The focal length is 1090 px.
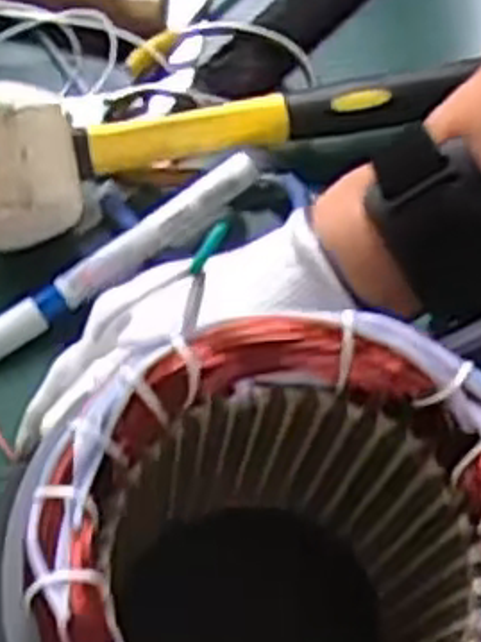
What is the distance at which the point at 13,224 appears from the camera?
1.510 feet

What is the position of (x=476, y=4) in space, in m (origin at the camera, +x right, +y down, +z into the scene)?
(0.121, -0.163, 0.602)

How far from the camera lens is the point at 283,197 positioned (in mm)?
518

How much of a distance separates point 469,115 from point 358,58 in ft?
0.802

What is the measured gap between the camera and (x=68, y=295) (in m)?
0.473

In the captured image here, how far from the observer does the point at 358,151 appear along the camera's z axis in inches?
20.44

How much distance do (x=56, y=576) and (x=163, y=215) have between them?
0.799 ft

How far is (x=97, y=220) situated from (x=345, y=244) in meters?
0.178

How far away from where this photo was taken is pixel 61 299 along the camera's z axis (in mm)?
473

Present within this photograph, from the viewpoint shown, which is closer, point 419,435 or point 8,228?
point 419,435

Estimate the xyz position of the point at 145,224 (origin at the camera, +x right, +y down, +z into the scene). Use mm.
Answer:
(-42, -42, 482)

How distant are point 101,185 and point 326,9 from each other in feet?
0.504

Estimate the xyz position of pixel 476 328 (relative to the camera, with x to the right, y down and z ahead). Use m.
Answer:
(0.074, 0.003, 0.360)

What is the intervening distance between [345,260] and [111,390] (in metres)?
0.105

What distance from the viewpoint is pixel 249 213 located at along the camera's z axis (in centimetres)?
51.4

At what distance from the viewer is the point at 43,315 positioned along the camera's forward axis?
0.471 meters

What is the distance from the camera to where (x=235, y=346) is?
29.3cm

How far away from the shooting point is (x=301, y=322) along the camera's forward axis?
295 millimetres

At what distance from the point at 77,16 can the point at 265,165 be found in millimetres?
114
